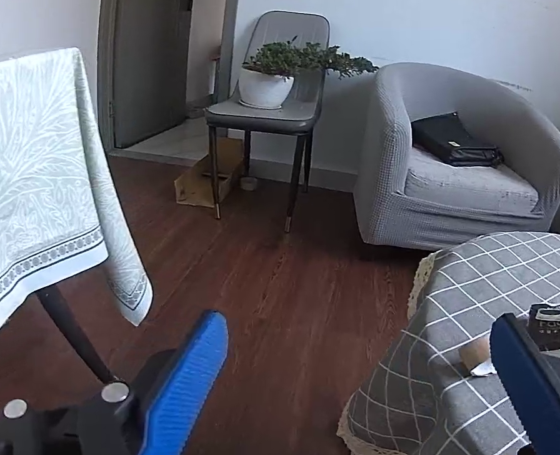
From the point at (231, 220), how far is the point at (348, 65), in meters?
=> The distance separating the point at (231, 220) and the point at (348, 65) is roughly 0.78m.
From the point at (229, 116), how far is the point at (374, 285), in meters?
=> The distance separating the point at (229, 116) and the point at (374, 285) is roughly 0.79m.
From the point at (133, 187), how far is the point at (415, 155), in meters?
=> The distance separating the point at (133, 187) and the point at (415, 155) is roughly 1.32m.
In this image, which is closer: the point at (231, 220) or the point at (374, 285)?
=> Between the point at (231, 220) and the point at (374, 285), the one that comes first in depth is the point at (374, 285).
